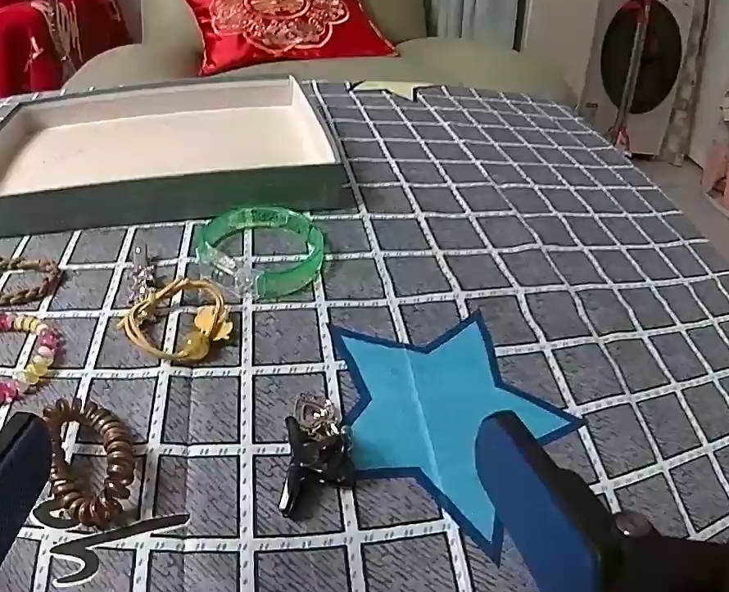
Query: Now determine: point column 248, row 272 or point column 636, row 255, which is farther from the camera?
Result: point column 636, row 255
Query: Seen from the camera, which is farther off, point column 176, row 265 or point column 618, row 2?
Result: point column 618, row 2
Query: Give me the range from the camera to point column 66, row 428. (Unit: centimetres) Roughly is fine. Just the number.
Result: 19
